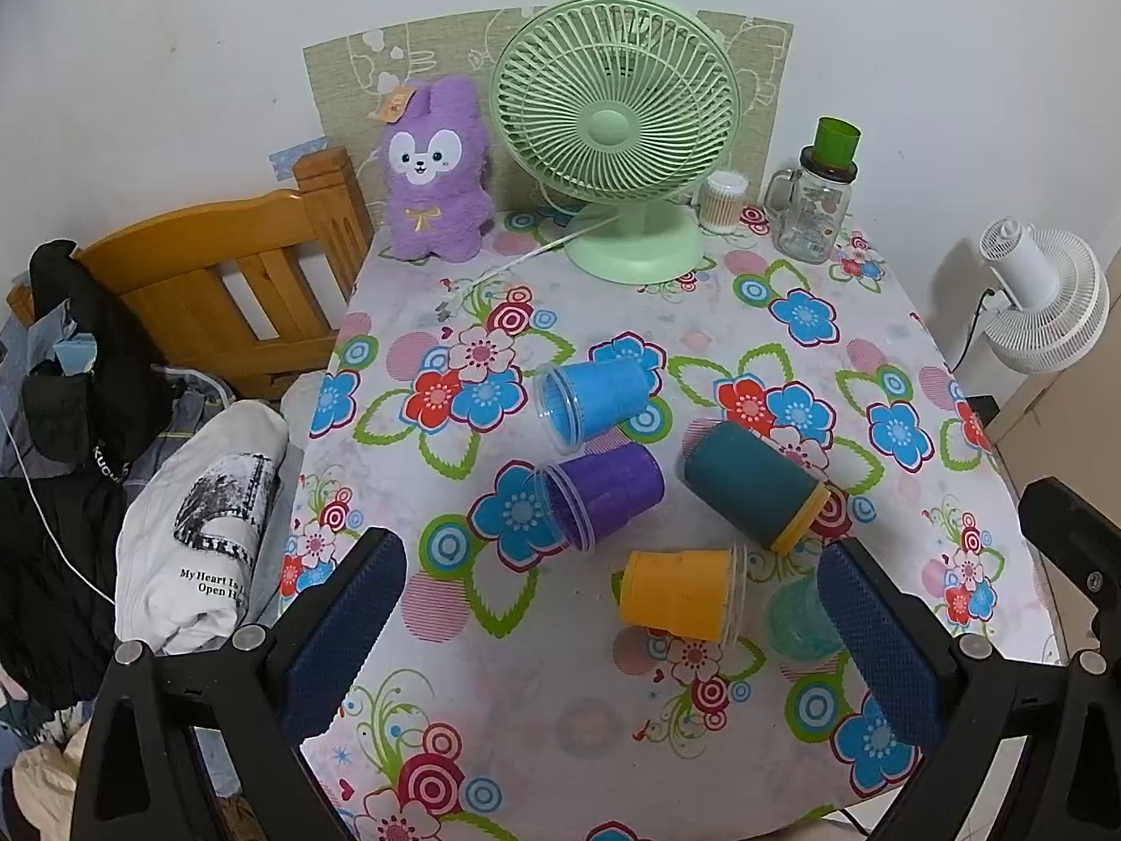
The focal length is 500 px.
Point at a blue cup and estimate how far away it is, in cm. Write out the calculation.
Pixel: (594, 393)
Endpoints: (583, 362), (616, 425)
Apparent size = sqrt((616 - 583)^2 + (425 - 362)^2) = 71 px
True size: about 5.9 cm
Depth = focal length * true size / apparent size = 500 * 5.9 / 71 = 41.5 cm
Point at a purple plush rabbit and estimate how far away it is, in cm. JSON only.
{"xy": [434, 181], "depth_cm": 50.3}
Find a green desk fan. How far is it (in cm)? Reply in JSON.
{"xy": [617, 126], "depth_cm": 36.4}
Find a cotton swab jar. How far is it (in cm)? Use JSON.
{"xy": [721, 203], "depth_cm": 59.1}
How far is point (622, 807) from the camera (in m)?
0.253
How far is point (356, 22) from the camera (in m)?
0.400
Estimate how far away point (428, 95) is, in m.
0.476
